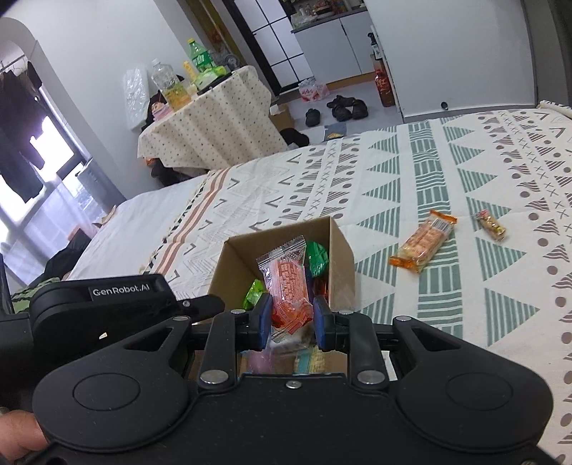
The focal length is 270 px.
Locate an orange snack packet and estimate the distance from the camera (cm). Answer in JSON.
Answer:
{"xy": [287, 286], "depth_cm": 14.3}

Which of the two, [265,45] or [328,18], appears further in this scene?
[265,45]

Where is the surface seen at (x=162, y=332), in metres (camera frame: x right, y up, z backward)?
(-0.044, -0.033, -0.078)

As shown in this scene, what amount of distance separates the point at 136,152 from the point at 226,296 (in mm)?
1686

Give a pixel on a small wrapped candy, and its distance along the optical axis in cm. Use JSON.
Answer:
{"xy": [489, 224], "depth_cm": 28.8}

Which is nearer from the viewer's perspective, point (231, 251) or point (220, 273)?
point (220, 273)

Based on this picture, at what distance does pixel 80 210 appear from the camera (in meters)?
2.083

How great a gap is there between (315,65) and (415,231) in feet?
8.633

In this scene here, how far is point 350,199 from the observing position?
47.4 centimetres

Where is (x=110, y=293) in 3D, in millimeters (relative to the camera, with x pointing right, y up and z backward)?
(-86, -28, -102)

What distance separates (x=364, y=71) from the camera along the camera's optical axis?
88.09 inches

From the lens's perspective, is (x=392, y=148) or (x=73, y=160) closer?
(x=392, y=148)

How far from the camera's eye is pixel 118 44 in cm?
120.7

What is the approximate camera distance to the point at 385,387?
0.051 metres

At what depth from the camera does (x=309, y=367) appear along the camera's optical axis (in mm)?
253

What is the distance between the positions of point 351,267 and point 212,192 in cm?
58.1

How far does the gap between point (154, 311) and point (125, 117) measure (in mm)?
1888

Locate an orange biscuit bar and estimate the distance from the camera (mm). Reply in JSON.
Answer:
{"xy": [423, 241], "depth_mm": 312}

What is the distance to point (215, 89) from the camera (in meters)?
0.805

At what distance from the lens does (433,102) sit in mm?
1294
